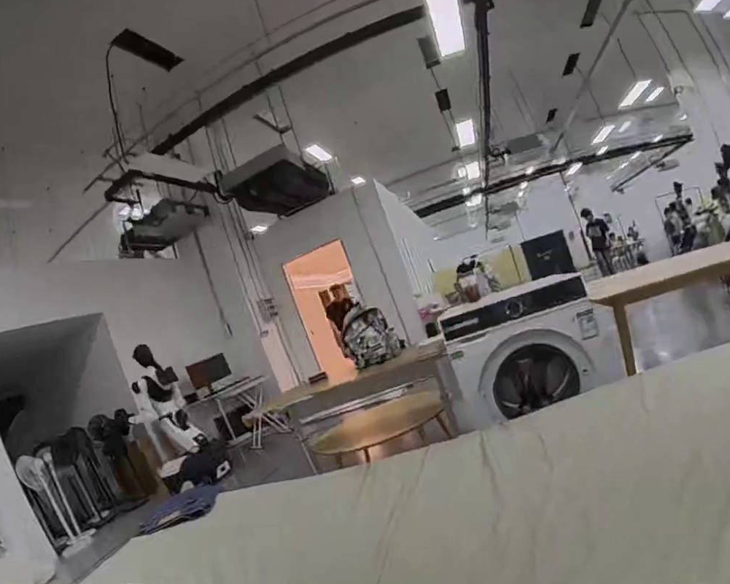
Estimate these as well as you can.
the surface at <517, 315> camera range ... 5 feet
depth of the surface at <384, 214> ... 22 feet
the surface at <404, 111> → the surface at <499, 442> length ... 30 feet
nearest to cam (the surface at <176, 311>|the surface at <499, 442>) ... the surface at <499, 442>
